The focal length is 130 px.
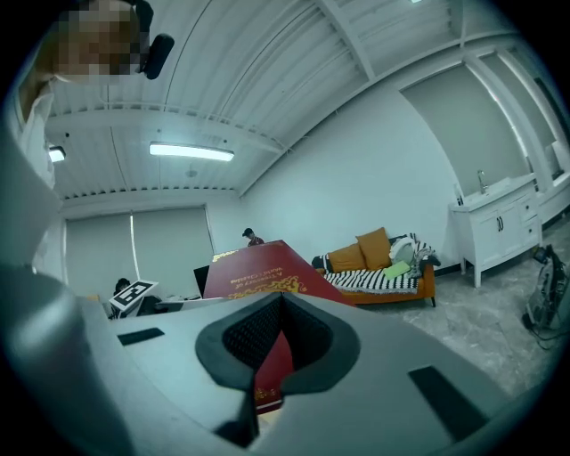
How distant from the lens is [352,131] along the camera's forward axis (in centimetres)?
166.5

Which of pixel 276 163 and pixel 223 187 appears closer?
pixel 276 163

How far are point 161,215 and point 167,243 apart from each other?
0.733m

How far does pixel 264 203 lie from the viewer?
3.263 metres

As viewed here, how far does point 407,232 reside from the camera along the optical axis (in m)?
1.335

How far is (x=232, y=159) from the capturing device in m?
2.599

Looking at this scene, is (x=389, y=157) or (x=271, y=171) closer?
(x=389, y=157)

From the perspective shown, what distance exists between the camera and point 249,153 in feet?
8.422

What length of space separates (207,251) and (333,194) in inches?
121.83

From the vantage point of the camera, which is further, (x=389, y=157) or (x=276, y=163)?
(x=276, y=163)

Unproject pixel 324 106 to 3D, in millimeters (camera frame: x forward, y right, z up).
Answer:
(1736, 698, 1991)

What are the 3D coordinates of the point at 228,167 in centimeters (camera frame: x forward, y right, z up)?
(281.9, -121.7, 135.6)

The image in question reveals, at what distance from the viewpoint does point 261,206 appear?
10.988 ft

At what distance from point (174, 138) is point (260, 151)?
1638 millimetres

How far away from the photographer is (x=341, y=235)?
1.994m

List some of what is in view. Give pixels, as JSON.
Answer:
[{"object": "book", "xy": [258, 276]}]

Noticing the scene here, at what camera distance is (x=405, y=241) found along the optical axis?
1137 millimetres

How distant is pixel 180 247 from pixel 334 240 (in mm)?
3308
